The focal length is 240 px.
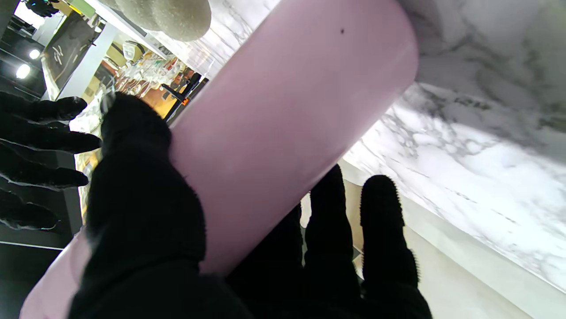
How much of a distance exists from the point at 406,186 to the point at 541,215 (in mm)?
163

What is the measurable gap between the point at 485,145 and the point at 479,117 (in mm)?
24

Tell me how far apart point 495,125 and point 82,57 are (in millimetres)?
3352

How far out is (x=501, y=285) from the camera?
38.4cm

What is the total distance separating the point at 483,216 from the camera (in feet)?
0.72

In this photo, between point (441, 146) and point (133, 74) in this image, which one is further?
point (133, 74)

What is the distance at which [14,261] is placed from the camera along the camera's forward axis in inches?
116.88

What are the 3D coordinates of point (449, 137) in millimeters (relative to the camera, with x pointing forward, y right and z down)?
(141, 101, -19)

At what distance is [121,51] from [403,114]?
301.8 centimetres

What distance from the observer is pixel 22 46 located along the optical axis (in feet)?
11.10

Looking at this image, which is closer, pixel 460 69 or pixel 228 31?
pixel 460 69

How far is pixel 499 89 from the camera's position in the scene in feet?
0.29

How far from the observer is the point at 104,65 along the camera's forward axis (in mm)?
2476

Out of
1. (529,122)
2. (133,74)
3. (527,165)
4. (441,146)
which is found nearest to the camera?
(529,122)

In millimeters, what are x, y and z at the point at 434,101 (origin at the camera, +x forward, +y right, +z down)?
(122, 79, -34)

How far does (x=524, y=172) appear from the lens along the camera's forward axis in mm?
122

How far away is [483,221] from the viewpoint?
229 mm

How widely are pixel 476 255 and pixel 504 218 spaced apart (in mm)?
292

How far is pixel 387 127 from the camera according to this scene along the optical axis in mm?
189

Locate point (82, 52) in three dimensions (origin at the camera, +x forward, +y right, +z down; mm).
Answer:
(2498, -2043, -1220)

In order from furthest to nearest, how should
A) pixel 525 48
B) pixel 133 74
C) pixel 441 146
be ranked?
pixel 133 74 → pixel 441 146 → pixel 525 48

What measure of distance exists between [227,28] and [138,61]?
2384 millimetres

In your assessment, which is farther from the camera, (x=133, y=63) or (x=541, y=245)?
(x=133, y=63)
